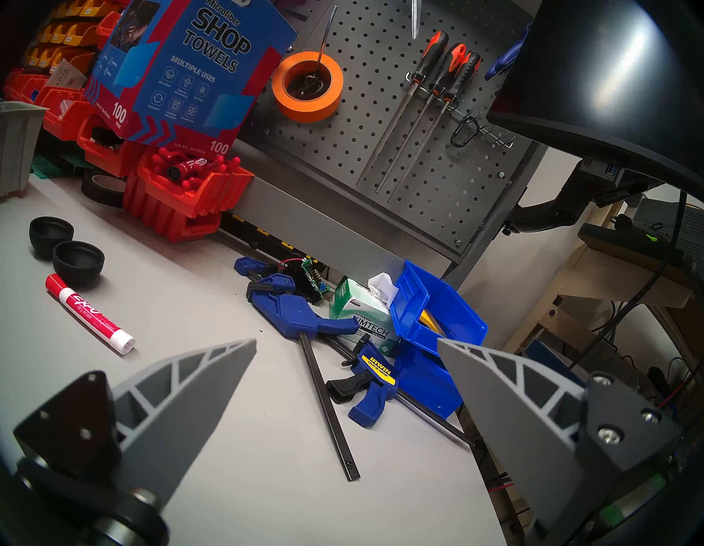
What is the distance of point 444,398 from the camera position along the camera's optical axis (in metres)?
0.368

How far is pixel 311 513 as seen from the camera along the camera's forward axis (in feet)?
0.592

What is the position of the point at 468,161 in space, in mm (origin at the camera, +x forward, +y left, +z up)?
(476, -226, 203)

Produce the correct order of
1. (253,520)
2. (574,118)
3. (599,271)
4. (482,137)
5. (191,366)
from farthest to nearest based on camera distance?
1. (599,271)
2. (482,137)
3. (574,118)
4. (253,520)
5. (191,366)

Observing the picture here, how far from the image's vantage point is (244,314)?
0.372 metres

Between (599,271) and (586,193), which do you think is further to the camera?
(599,271)

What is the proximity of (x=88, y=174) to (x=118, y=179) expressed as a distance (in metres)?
0.064

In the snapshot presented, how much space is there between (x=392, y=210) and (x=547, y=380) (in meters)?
0.467

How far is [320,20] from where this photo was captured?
1.364 feet

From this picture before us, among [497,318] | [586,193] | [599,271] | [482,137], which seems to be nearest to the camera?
[586,193]

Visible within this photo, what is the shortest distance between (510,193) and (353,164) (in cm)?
30.5

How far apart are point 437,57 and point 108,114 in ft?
1.656

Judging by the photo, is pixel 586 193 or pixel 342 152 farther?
pixel 342 152

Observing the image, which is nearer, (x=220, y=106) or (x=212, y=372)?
(x=212, y=372)

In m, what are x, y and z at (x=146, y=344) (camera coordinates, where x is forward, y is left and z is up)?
(0.239, 0.197, -0.072)

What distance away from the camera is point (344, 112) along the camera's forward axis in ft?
1.512

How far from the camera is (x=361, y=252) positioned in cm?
49.8

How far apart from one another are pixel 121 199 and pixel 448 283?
0.654 m

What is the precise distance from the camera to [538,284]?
2.163ft

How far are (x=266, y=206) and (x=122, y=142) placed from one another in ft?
0.820

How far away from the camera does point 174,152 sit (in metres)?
0.332

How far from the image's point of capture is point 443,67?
41.2cm

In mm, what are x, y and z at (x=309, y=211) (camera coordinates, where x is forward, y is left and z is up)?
(479, 68, 107)
